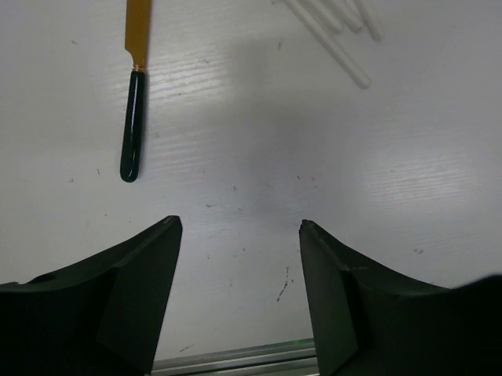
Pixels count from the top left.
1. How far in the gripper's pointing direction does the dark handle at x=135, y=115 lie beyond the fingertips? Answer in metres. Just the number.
0.098
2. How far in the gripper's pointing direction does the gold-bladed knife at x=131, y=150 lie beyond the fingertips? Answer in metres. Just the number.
0.084
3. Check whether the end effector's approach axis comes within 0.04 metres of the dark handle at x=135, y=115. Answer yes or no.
No
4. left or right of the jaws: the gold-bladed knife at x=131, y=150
left
